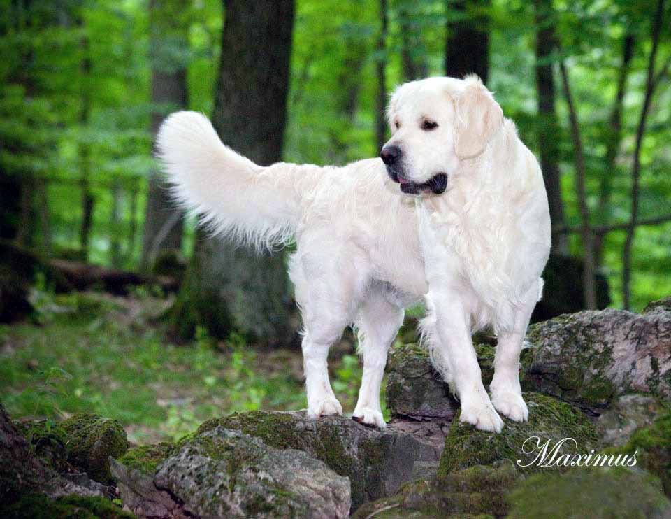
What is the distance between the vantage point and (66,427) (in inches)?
136

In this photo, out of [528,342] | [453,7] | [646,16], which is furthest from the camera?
[453,7]

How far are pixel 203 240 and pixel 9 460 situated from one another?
529 centimetres

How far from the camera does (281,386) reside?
6625mm

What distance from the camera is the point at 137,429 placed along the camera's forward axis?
5.58 metres

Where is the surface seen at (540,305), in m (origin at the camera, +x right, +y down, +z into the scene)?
(2.13, 0.48, 7.22)

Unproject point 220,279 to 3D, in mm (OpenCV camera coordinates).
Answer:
(-1278, 221, 7719)

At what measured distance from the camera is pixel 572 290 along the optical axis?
7586mm

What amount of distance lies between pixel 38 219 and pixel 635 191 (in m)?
12.6

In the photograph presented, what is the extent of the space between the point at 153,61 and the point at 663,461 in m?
11.9

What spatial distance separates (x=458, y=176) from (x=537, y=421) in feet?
3.84

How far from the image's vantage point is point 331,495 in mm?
2699

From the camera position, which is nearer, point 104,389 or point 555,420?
point 555,420

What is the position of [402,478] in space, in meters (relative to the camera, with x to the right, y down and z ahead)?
(0.31, 1.01, 3.20)

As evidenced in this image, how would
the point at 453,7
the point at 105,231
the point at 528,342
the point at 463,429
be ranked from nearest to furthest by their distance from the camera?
the point at 463,429
the point at 528,342
the point at 453,7
the point at 105,231

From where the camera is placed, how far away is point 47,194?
15.0 m

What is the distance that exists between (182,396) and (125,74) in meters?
10.3

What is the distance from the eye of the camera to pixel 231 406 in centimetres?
611

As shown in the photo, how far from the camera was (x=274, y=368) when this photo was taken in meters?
7.18

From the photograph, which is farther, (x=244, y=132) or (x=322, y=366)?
(x=244, y=132)

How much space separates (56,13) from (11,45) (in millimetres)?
3118

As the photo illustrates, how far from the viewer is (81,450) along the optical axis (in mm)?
3246

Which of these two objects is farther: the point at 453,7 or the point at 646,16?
the point at 453,7
